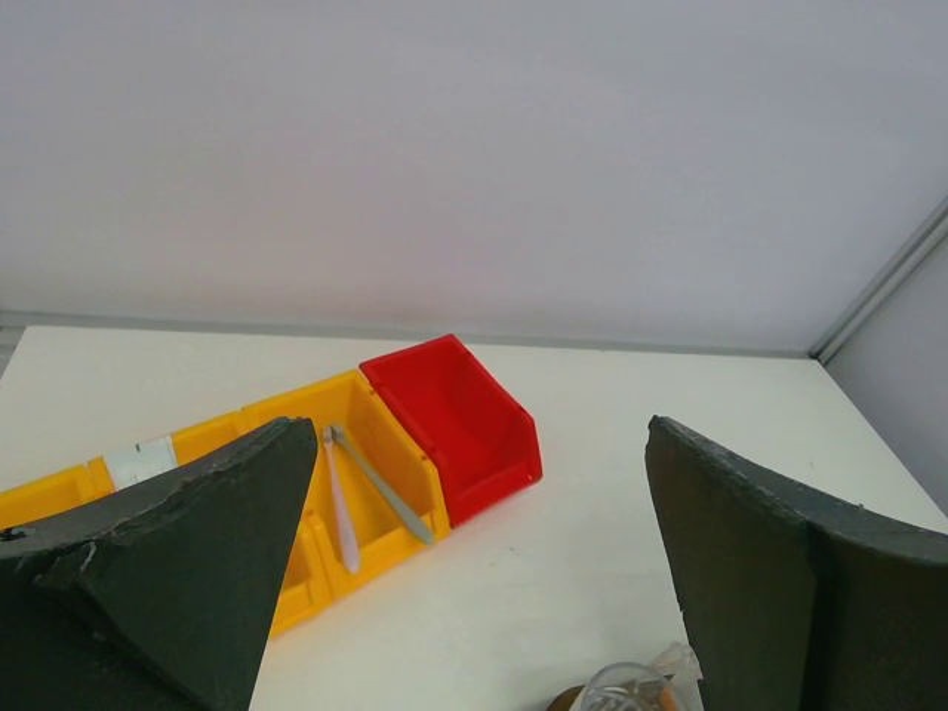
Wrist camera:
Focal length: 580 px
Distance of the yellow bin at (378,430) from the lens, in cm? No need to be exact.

57 centimeters.

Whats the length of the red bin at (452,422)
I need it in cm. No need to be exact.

18 centimeters.

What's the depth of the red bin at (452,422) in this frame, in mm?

658 millimeters.

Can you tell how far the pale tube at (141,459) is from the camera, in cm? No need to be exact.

46 centimeters.

